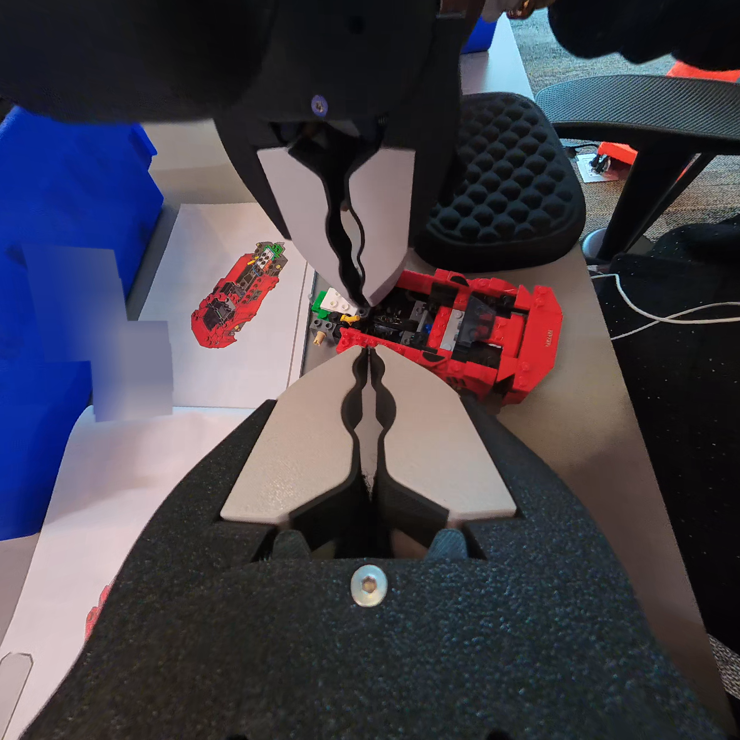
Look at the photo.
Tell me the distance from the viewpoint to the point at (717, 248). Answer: approx. 23.0 centimetres
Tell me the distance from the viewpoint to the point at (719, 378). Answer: approx. 18.2 centimetres
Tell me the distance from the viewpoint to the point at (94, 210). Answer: approx. 20.6 centimetres
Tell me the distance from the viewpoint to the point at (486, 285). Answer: approx. 18.0 centimetres
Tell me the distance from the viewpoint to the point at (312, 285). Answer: approx. 22.4 centimetres
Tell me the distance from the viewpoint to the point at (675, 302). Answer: approx. 22.1 centimetres
